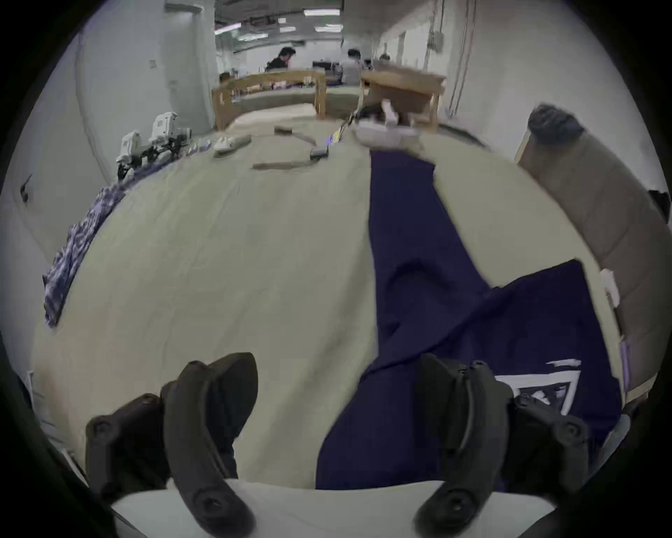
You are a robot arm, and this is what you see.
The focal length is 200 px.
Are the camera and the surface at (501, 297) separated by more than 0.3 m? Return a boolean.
False
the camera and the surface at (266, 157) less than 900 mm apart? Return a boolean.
True
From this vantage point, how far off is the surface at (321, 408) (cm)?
About 13.2 cm
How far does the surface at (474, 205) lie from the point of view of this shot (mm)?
About 299 mm
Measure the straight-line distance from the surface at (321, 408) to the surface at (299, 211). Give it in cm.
About 23.4 cm
